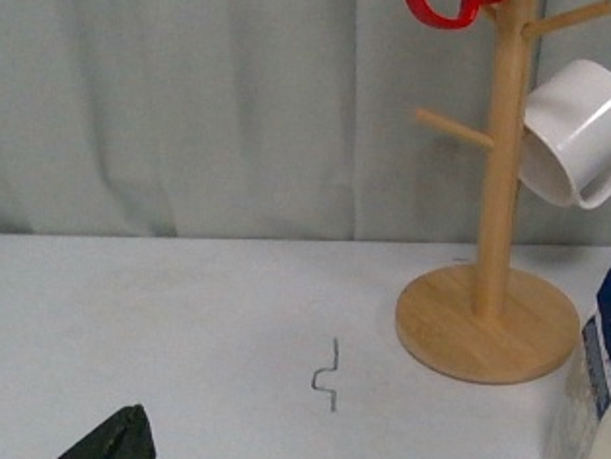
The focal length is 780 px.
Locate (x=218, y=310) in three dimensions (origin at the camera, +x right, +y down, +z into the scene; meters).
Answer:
(-0.061, 0.058, 0.563)

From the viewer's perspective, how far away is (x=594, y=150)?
1.502 feet

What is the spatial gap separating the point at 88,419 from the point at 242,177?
0.212 metres

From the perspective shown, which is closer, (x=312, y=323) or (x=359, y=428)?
(x=359, y=428)

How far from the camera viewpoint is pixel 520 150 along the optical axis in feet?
1.500

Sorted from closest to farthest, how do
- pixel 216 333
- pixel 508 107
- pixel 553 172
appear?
pixel 508 107 → pixel 553 172 → pixel 216 333

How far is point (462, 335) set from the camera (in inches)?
19.89

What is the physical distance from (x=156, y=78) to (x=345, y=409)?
0.257 metres

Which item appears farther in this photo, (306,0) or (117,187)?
(117,187)

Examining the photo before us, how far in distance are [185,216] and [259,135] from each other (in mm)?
103

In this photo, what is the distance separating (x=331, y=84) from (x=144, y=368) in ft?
0.749

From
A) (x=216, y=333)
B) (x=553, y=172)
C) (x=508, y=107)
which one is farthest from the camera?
(x=216, y=333)

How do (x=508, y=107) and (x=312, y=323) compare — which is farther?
(x=312, y=323)

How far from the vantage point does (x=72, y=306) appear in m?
0.576

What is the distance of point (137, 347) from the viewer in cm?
53.2

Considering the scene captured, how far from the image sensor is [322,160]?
1.912 ft

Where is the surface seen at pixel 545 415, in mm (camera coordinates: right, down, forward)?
(145, 112, 454)

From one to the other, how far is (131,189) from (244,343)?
16.8 cm

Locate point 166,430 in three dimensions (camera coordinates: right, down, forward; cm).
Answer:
(-8.0, 11.8, 46.1)

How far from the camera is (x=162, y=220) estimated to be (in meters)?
0.641

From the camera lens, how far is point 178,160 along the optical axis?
0.588m

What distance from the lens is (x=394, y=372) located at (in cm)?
49.7

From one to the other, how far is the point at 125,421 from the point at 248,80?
0.468 metres
